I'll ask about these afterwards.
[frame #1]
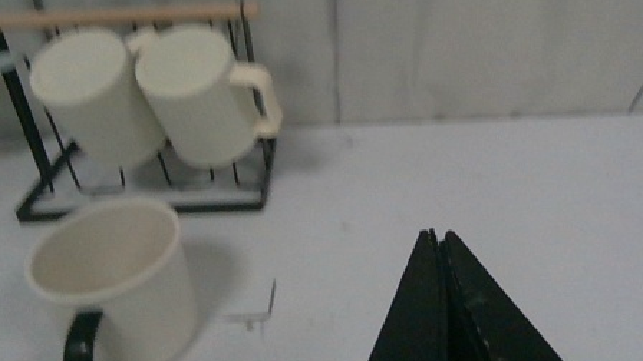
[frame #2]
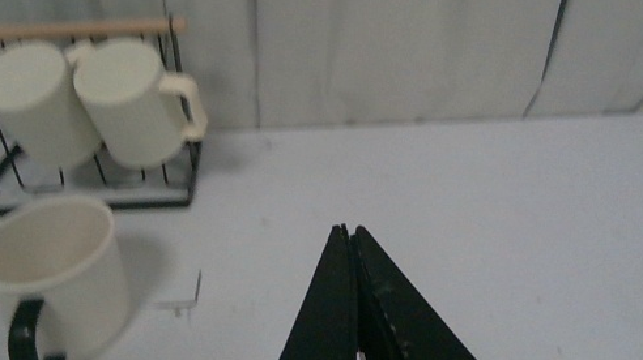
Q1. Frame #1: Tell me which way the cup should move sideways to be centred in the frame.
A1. right

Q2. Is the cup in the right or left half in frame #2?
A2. left

